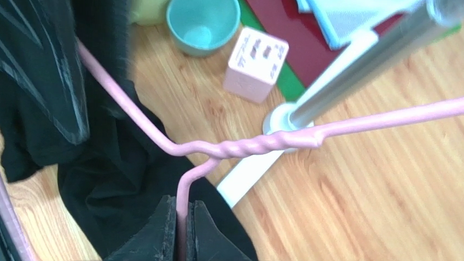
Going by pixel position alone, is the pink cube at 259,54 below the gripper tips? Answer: No.
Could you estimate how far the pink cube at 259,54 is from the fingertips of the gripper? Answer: 31.9 cm.
